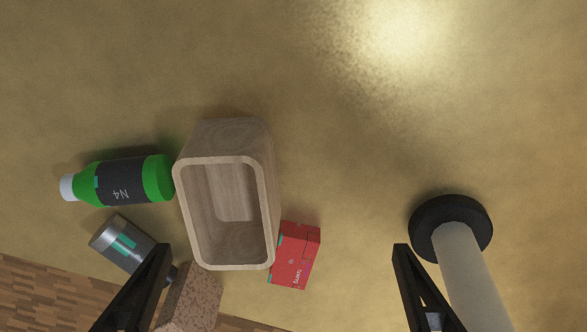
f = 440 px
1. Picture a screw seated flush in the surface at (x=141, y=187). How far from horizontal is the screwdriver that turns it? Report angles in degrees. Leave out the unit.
77
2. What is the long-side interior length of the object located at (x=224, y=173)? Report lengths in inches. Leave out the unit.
4.8
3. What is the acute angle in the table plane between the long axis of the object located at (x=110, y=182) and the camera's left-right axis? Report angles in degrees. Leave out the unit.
9
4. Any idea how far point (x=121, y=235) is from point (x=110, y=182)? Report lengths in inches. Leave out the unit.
3.2
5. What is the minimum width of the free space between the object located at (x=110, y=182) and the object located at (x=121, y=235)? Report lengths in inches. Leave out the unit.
0.9
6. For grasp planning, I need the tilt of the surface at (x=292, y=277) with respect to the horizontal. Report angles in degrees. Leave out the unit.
0
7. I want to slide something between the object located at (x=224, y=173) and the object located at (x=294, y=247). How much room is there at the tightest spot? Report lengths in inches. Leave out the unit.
0.2
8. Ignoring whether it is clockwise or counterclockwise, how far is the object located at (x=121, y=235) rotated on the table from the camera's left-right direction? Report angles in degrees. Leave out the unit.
48
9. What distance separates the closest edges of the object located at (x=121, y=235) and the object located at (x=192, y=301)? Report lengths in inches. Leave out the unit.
0.2
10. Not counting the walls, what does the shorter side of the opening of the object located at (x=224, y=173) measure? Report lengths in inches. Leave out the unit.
2.7
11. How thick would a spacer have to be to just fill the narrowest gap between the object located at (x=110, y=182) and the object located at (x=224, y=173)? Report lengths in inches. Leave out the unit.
1.1
